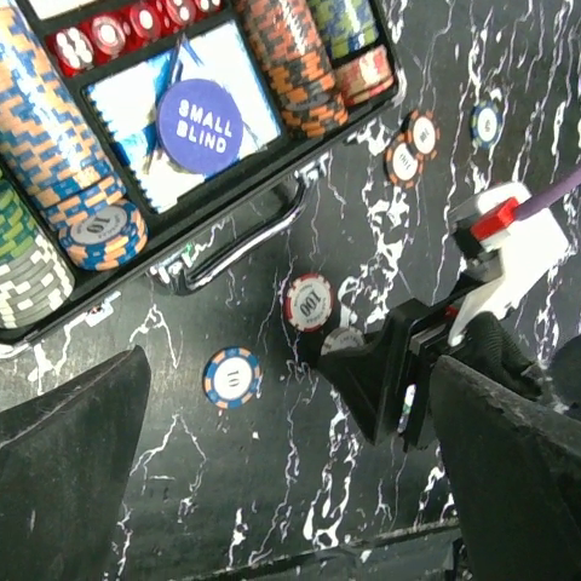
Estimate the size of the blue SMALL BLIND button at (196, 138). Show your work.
Real size ~ 4.8 cm
Edges: (190, 172), (208, 80)
Size in pixels = sqrt((208 - 190)**2 + (172 - 80)**2) = 94 px
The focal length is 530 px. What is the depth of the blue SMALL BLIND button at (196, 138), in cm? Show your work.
Distance = focal length * real size / size in pixels = 530 * 4.8 / 94 = 27.1 cm
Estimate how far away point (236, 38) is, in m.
0.28
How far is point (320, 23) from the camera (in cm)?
30.1
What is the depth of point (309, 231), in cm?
36.2
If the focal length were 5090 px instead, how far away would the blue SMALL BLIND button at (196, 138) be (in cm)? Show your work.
Distance = focal length * real size / size in pixels = 5090 * 4.8 / 94 = 259.9 cm
